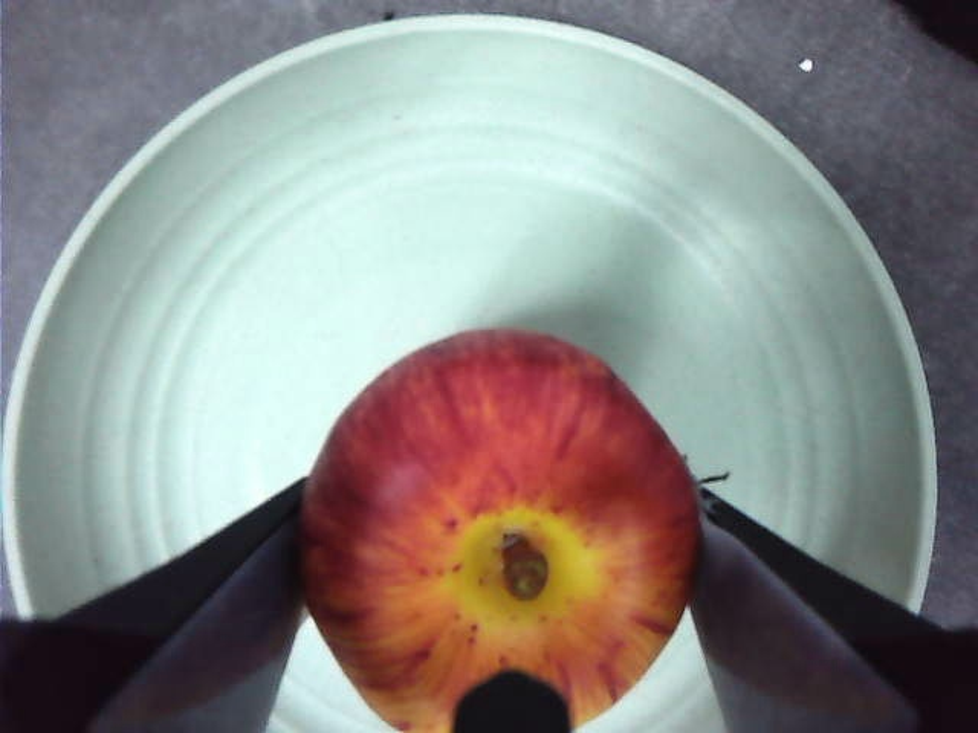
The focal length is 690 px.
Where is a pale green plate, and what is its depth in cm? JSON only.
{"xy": [402, 184], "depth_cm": 16.9}
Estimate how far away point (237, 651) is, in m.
0.096
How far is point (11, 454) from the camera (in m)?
0.143
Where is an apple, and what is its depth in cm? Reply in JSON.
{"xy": [500, 510], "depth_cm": 9.4}
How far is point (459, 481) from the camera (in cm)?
9.4
